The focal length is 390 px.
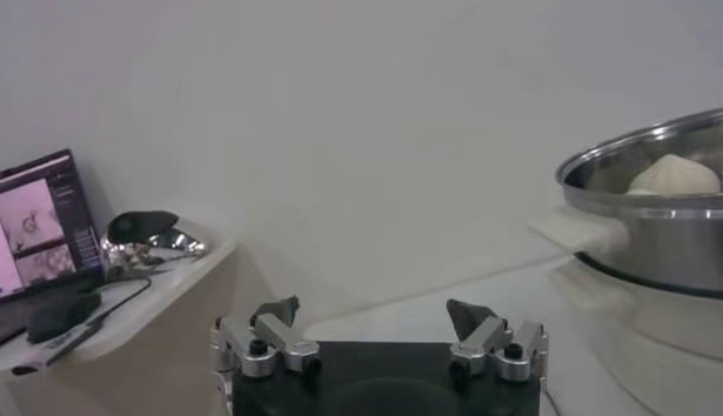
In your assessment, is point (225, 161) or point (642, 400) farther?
point (225, 161)

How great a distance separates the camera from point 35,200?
2.397 ft

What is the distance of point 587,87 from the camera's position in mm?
625

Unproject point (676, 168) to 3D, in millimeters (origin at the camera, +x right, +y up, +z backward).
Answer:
(318, 40, -387)

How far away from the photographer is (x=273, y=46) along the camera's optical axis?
657 millimetres

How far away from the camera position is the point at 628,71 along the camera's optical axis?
2.013ft

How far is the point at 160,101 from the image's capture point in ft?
2.286

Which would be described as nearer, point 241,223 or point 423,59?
point 423,59

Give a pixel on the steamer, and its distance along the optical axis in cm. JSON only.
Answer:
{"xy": [658, 217], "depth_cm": 26.7}

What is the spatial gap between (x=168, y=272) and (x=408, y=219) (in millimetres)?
415

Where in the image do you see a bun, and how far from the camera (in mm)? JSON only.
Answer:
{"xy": [675, 175], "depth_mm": 384}

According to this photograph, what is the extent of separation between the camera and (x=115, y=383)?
843mm

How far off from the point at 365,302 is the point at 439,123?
36.0cm

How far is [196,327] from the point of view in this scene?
0.794 m

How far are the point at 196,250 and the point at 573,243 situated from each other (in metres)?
0.591

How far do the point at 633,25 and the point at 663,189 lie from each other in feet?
1.189

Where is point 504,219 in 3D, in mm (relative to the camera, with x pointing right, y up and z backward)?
(254, -20, -684)

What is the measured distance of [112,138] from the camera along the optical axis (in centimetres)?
72.0

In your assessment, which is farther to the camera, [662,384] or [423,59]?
[423,59]
